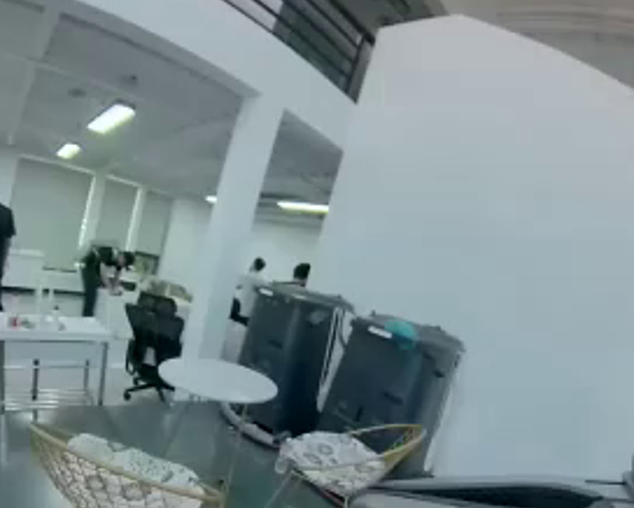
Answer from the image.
depth of the surface at column 215, row 387 (m) = 1.20
Euclidean the surface at column 416, row 57–the surface at column 446, row 283 (m) = 1.81
camera-to-surface at column 537, row 262 distance (m) = 1.88
the surface at column 446, row 283/the surface at column 327, row 103 closer to camera = surface at column 446, row 283
deeper of the surface at column 490, row 259 and the surface at column 234, row 248 = surface at column 234, row 248
camera-to-surface at column 416, row 57 distance (m) = 2.72
